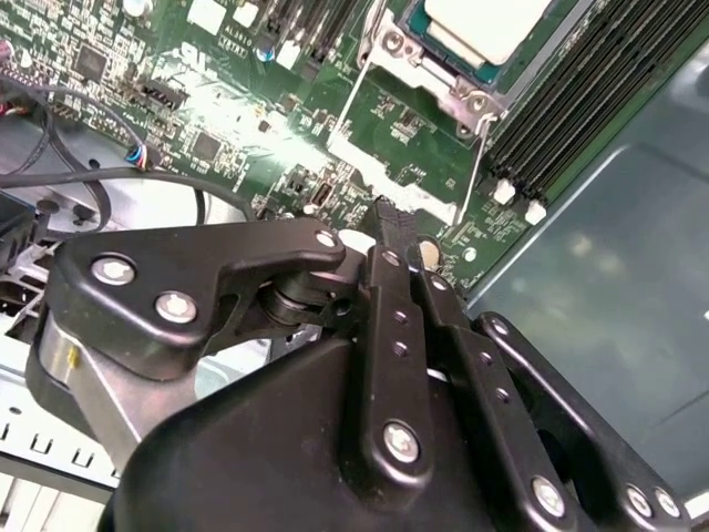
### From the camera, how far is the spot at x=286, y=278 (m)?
0.108

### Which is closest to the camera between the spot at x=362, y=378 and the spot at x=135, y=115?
spot at x=362, y=378

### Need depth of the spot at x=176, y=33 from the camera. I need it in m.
0.187

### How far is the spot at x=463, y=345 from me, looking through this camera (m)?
0.097

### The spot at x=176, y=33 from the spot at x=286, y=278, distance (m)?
0.142

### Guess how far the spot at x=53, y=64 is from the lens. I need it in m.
0.193

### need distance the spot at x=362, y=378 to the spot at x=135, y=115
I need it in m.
0.189

